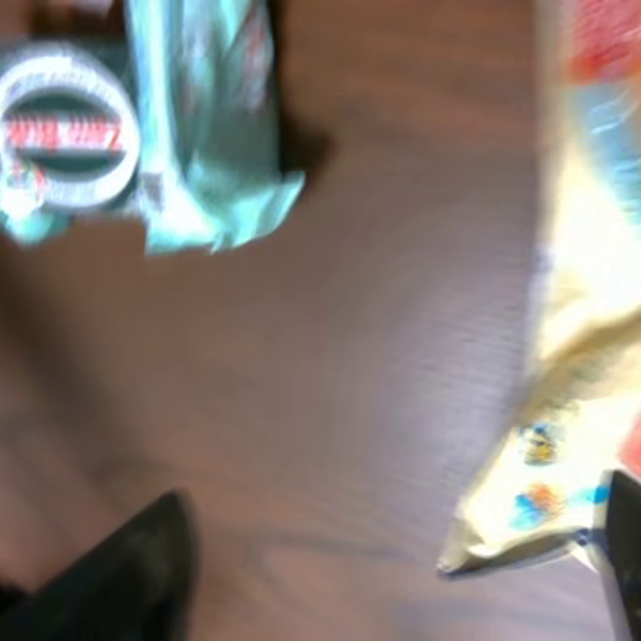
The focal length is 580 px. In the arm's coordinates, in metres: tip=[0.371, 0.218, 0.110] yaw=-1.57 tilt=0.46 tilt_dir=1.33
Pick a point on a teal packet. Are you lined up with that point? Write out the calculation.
Teal packet: pixel (114, 127)
Where the gripper would land: (536, 321)
Gap right in the picture ≈ -0.156 m
Gap up in the picture ≈ 0.062 m
Picture right, in the arm's axes = (cos(yaw), sin(yaw)) = (cos(-1.57), sin(-1.57)) = (0.001, -1.000)
Picture up, in the arm's axes = (-sin(yaw), cos(yaw)) = (1.000, 0.001)
Move = gap right × picture right + gap up × picture up = -0.156 × (0.001, -1.000) + 0.062 × (1.000, 0.001) = (0.062, 0.156) m
Goal = tip + move = (0.371, 0.218) + (0.062, 0.156) = (0.433, 0.374) m
Length of the move = √(0.062² + 0.156²) = 0.168 m
Lined up (within 0.02 m)? 0.168 ≥ 0.02, so no
